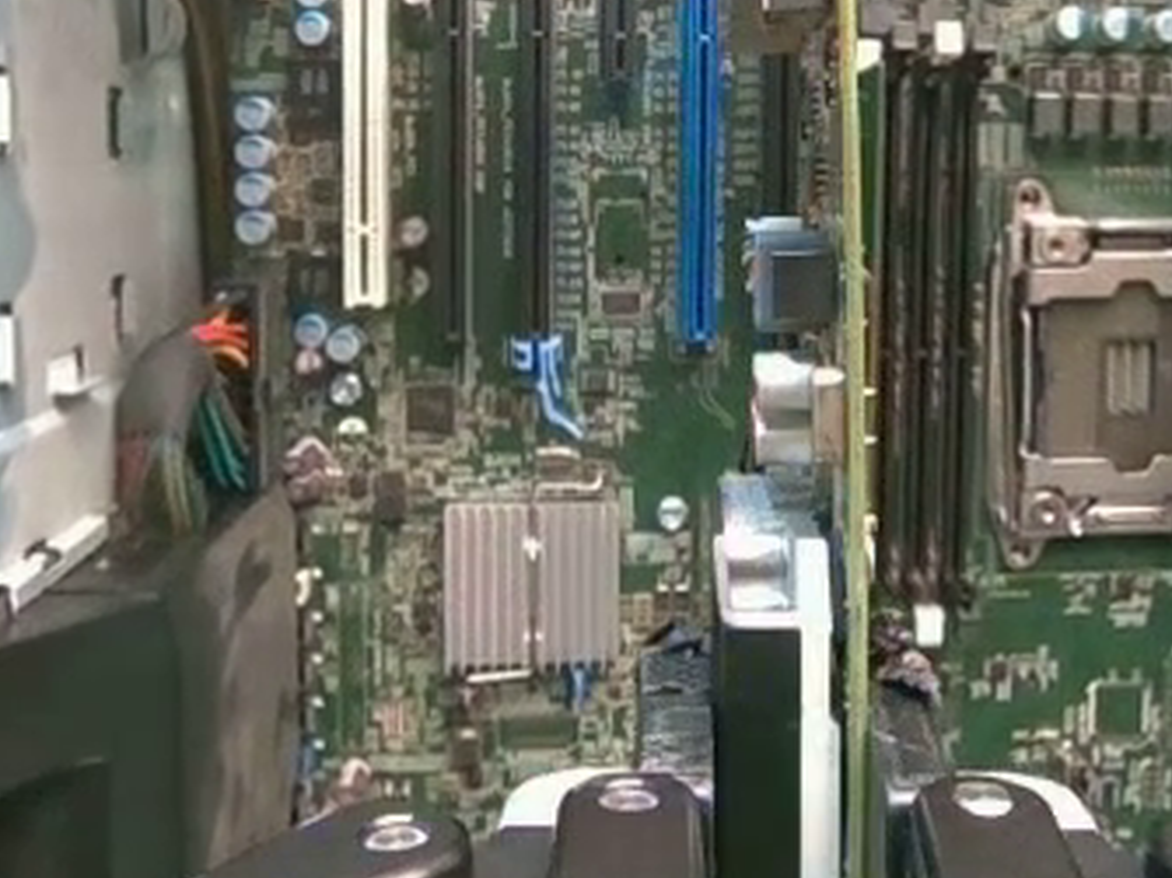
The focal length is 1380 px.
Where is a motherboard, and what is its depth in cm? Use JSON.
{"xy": [1156, 54], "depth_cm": 36.3}
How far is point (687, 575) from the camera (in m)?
0.358
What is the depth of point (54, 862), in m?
0.217
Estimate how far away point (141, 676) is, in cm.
22.6
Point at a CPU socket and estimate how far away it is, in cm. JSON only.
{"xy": [1124, 323], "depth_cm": 36.4}
